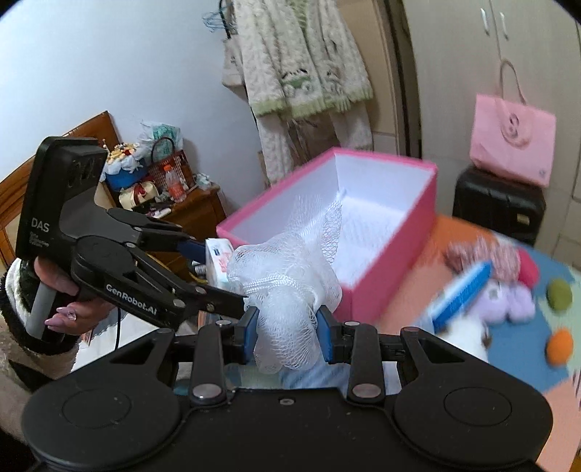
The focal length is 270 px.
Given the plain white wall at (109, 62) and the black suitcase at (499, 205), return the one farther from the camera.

the plain white wall

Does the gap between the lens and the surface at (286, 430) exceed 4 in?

no

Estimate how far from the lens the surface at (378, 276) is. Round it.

27 cm

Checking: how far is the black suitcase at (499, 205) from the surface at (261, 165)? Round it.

138 cm

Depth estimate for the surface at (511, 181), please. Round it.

68 cm

